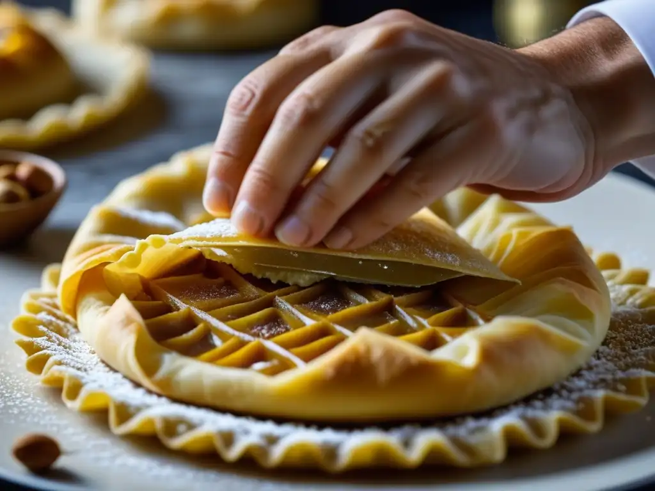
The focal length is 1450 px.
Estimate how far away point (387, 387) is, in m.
0.54
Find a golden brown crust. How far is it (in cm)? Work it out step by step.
Location: (364, 358)
Edges: (62, 291), (600, 338)
Apparent size = √((600 − 62)² + (338 − 291)²) = 540 px
Real size ≈ 21.5 cm
Depth = focal length × real size ÷ apparent size = 1450 × 21.5 ÷ 540 = 57.7 cm
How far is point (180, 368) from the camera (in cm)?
55.8
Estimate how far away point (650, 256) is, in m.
0.74
